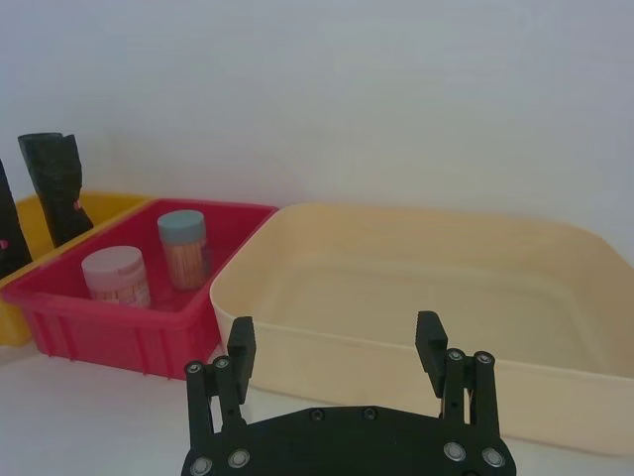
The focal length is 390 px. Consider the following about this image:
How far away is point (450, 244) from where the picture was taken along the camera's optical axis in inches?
18.41

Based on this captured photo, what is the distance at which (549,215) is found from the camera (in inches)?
17.51

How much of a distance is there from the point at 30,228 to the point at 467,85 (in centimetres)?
57.7

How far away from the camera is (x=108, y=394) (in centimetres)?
32.9

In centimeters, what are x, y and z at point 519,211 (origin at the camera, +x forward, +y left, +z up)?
(45.2, -23.4, 3.1)

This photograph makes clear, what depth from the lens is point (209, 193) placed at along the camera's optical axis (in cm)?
57.0

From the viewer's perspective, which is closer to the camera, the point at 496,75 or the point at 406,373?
the point at 406,373

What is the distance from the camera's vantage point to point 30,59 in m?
0.543

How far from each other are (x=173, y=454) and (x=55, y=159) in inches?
13.47

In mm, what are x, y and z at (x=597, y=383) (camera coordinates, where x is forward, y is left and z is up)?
(236, -171, -89)

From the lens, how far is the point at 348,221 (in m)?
0.492

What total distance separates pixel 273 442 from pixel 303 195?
1.441ft

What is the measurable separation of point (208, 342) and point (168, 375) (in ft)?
0.140

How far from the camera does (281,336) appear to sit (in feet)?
0.929

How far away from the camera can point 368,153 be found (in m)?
0.480

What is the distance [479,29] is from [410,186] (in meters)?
0.181

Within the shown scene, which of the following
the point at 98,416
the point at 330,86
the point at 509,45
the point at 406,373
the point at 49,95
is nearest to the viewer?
the point at 406,373

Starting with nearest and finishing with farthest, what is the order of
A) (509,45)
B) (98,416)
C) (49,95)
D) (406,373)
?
1. (406,373)
2. (98,416)
3. (509,45)
4. (49,95)

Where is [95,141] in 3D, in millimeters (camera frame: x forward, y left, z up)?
(586, 339, 147)

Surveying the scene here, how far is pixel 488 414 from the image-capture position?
123 millimetres

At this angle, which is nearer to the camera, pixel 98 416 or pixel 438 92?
pixel 98 416

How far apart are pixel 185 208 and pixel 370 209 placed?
0.255 m

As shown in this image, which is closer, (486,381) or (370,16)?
(486,381)
